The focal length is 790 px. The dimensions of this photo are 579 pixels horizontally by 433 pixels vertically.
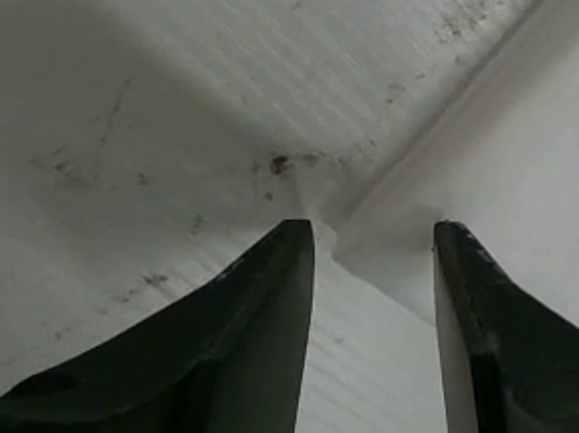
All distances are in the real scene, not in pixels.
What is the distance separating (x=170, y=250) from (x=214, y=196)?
0.014 meters

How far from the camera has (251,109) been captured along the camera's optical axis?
149mm

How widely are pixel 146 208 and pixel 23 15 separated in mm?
41

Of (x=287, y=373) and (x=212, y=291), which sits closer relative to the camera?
(x=212, y=291)

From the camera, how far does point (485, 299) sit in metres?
0.101

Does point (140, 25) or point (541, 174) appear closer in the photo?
point (140, 25)

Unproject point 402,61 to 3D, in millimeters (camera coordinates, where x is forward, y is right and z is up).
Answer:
(150, 22, 30)

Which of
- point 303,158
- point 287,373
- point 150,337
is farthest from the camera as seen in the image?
point 303,158

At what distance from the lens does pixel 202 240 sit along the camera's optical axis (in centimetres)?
15.9

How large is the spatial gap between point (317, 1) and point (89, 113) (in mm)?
46

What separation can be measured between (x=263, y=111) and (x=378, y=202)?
0.103 feet

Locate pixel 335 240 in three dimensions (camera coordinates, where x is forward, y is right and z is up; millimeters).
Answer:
(164, 10, -5)

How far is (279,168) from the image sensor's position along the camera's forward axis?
0.155 m

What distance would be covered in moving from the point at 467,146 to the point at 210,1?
59 millimetres

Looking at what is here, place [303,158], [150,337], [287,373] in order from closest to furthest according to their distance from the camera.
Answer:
[150,337] < [287,373] < [303,158]

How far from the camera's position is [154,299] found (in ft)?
0.535

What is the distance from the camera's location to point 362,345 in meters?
0.177

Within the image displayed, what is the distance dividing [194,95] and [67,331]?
5.4cm

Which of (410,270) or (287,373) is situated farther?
(410,270)

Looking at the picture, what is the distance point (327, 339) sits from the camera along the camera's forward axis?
0.175m

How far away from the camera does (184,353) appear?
0.089 m

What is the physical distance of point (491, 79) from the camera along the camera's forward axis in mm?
154

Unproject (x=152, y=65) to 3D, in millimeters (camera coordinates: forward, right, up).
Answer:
(143, -24, 27)
